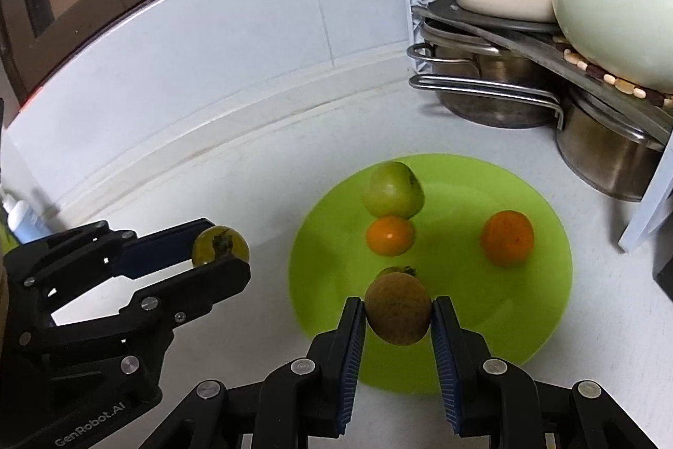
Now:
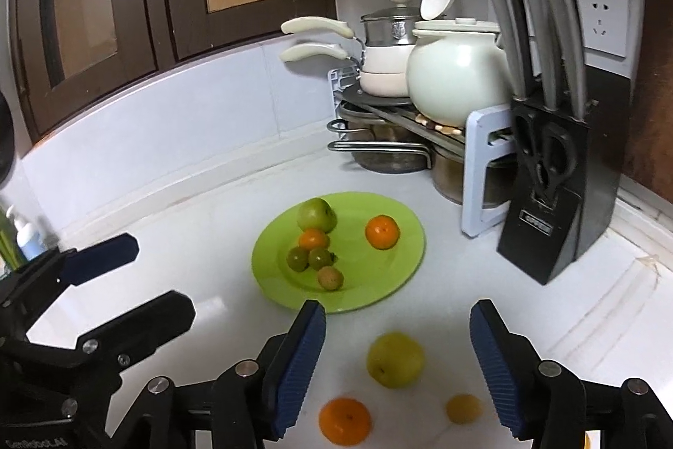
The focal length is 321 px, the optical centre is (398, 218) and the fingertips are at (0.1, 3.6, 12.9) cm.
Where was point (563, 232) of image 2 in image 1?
out of view
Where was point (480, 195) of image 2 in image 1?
[665, 199]
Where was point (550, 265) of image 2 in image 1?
out of view
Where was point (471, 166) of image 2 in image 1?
out of view
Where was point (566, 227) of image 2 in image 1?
out of view
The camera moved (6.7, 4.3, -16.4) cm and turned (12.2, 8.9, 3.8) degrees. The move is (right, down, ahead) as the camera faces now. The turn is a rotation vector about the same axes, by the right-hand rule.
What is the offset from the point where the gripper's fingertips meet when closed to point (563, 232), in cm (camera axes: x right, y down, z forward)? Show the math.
Same point in image 1: out of view, so can't triangulate
Depth by eye: about 29.8 cm
Right of the camera: about 17.0 cm
Down from the camera: about 1.4 cm
Offset = (right, down, depth) - fingertips = (17.0, 1.4, 29.8) - (0.1, 3.6, 12.9) = (16.9, -2.2, 16.9) cm
Is that point where the fingertips would close? no
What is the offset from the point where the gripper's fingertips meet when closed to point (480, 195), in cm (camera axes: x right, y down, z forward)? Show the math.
Same point in image 1: (665, 199)
Lens distortion: too large to triangulate
Depth by eye: about 36.4 cm
Right of the camera: about 9.6 cm
Down from the camera: about -2.7 cm
Offset = (right, down, depth) - fingertips = (9.6, -2.7, 36.4) - (0.1, 3.6, 12.9) = (9.5, -6.3, 23.5) cm
Is that point where the fingertips would close? no
